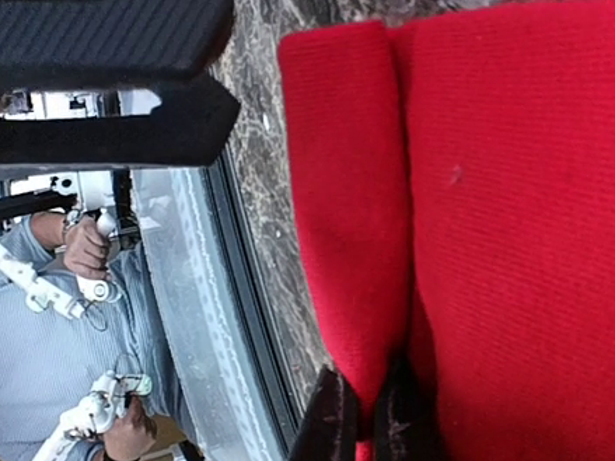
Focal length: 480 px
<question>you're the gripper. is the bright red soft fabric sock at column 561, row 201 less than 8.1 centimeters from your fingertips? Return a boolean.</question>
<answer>True</answer>
